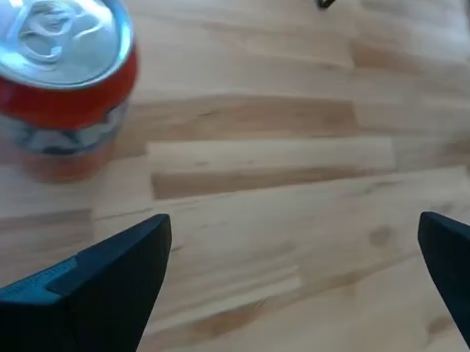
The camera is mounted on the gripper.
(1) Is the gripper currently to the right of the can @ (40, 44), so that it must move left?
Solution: Yes.
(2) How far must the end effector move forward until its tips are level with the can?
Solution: 0.9 inches or so.
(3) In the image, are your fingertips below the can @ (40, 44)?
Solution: Yes.
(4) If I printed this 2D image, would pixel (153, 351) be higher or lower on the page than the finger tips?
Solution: Pixel (153, 351) is lower in the 2D image.
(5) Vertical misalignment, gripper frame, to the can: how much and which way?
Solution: Target offset 2.3 inches up.
